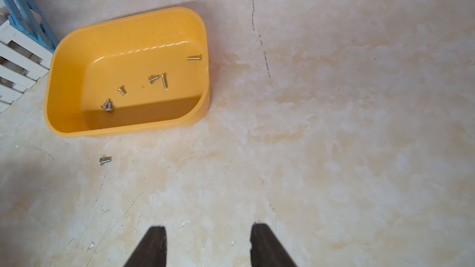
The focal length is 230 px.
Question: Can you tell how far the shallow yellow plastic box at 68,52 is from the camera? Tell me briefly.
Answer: Maybe 371 millimetres.

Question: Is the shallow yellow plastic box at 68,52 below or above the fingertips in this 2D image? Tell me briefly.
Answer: In the 2D image, the shallow yellow plastic box at 68,52 is above the fingertips.

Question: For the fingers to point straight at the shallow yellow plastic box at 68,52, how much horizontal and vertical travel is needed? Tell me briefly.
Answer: Approximately 222 millimetres left and 3 millimetres up.

